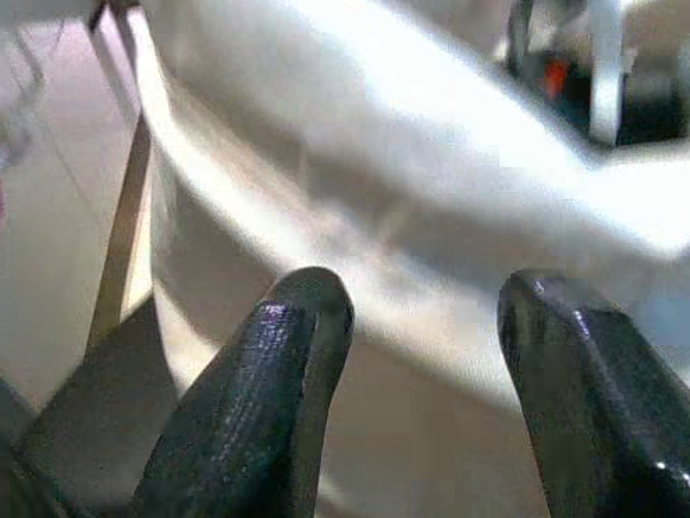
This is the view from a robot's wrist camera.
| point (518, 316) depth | 92 mm. |
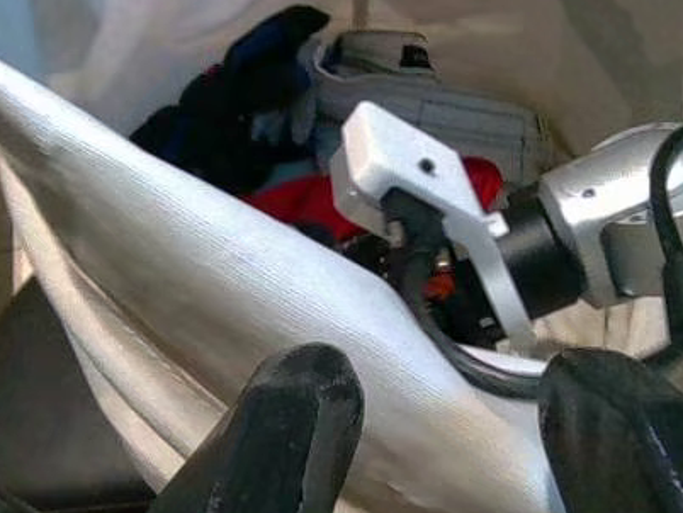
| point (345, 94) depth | 486 mm. |
